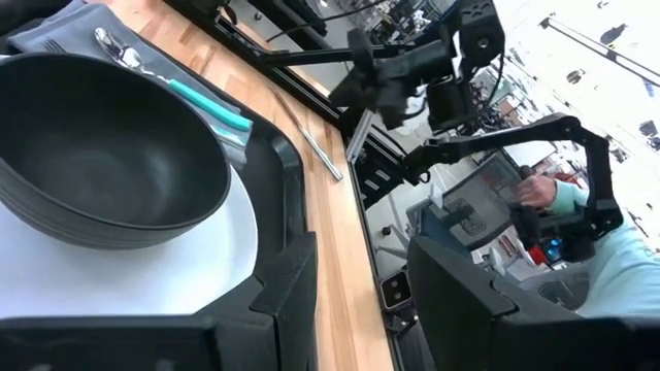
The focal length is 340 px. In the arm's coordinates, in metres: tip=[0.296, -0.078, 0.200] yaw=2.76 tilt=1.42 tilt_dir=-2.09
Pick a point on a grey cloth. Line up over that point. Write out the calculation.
Grey cloth: at (69, 27)
Spot straight below the gripper: below the image
Gap right in the image ≈ -0.241 m
Gap up in the image ≈ 0.310 m
Image right, in the arm's axes = (cos(yaw), sin(yaw)) = (cos(2.76), sin(2.76)) = (-0.928, 0.372)
Image up, in the arm's axes = (-sin(yaw), cos(yaw)) = (-0.372, -0.928)
Move = gap right × image right + gap up × image up = -0.241 × (-0.928, 0.372) + 0.310 × (-0.372, -0.928) = (0.108, -0.377) m
New position = tip + move = (0.296, -0.078) + (0.108, -0.377) = (0.404, -0.455) m
Distance to move = √(0.108² + (-0.377)²) = 0.392 m
Lined up to begin with (within 0.02 m)? 0.392 ≥ 0.02, so no
